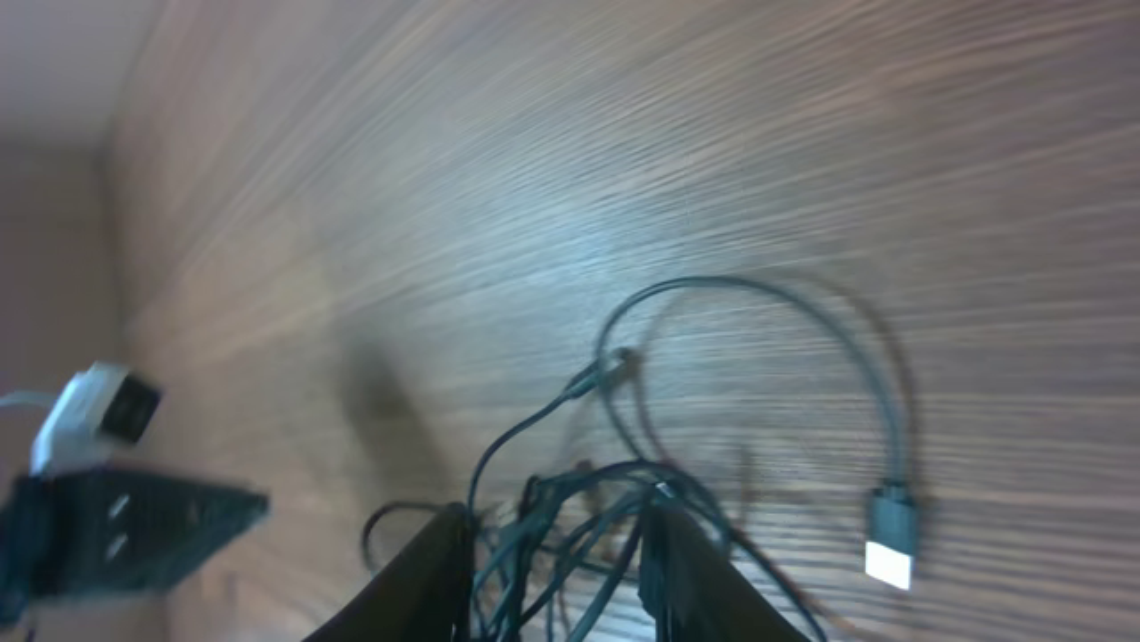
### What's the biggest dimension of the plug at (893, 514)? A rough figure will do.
Looks like 3 cm.

